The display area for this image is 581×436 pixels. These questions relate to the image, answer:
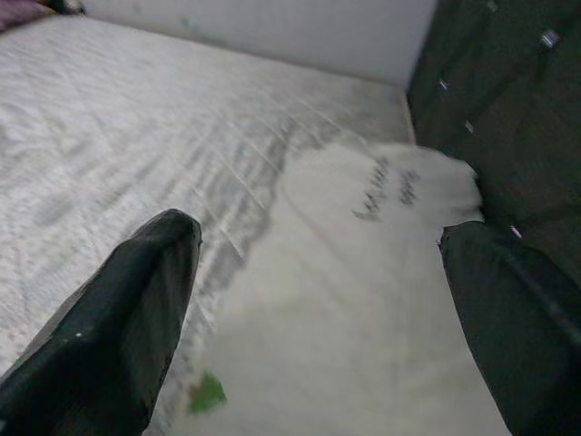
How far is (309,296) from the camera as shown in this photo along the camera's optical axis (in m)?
0.359

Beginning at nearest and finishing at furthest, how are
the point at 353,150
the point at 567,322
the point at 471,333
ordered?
the point at 567,322
the point at 471,333
the point at 353,150

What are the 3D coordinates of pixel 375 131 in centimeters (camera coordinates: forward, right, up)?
(100.4, 22.8, 22.6)

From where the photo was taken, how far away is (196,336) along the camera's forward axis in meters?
0.471

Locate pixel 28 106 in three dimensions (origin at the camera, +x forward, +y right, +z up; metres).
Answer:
(0.837, -0.600, 0.245)

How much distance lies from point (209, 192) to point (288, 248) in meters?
0.321

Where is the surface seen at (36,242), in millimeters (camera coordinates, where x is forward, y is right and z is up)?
(542, -377, -42)

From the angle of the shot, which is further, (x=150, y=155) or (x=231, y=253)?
(x=150, y=155)

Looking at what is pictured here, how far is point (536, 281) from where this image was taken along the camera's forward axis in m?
0.068

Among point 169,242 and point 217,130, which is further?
point 217,130

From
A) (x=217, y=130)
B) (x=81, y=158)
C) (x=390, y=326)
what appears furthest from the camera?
(x=217, y=130)

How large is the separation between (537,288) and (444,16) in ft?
3.779

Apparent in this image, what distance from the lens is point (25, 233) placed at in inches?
21.75

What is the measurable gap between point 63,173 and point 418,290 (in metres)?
0.643

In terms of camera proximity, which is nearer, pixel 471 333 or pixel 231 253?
pixel 471 333

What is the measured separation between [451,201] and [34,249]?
1.930ft

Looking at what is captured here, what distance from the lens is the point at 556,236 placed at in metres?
0.370

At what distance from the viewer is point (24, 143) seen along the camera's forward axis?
725mm

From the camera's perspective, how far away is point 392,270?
0.370 m

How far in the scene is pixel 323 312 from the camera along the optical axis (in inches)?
13.46

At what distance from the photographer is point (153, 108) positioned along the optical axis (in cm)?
91.6

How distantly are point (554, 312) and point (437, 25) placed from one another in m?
1.210

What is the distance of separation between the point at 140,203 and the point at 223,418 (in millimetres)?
441
